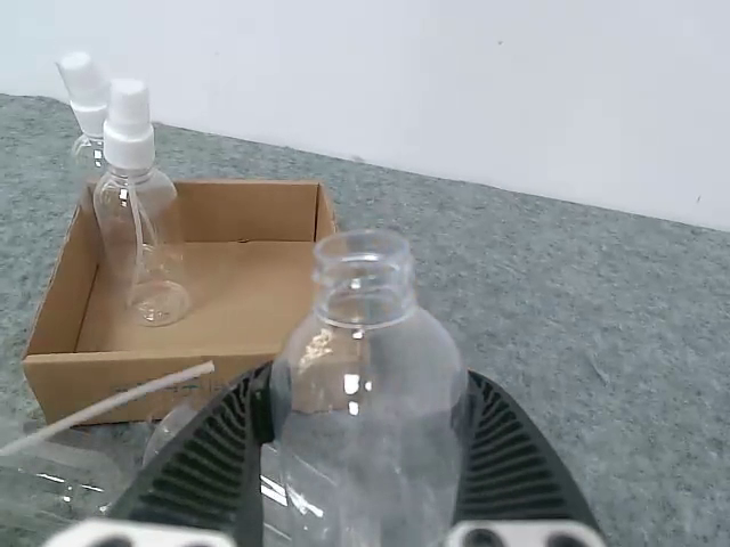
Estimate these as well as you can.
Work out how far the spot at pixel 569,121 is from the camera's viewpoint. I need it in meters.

around 0.572 meters

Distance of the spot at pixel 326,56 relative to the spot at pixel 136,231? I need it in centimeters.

around 31.0 centimeters

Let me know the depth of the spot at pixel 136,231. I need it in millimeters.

around 354 millimeters

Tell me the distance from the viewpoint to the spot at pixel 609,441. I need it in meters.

around 0.392 meters

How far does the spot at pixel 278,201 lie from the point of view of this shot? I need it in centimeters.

around 46.0 centimeters

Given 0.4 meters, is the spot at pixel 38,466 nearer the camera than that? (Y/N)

Y

